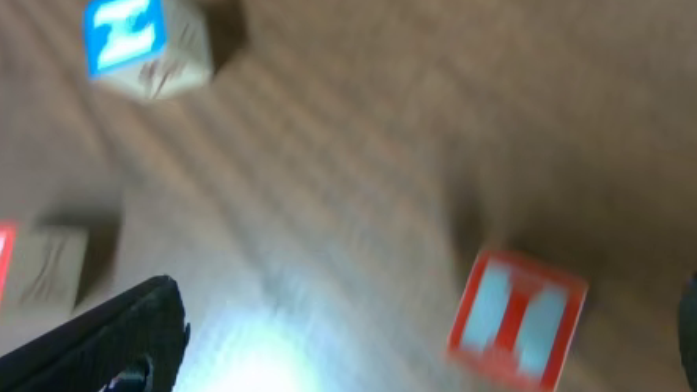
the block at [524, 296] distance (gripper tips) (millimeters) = 48
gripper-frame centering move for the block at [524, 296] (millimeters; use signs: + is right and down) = 27, 25
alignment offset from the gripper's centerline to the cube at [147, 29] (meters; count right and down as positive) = -0.096, -0.030
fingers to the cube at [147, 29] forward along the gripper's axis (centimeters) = 10.1
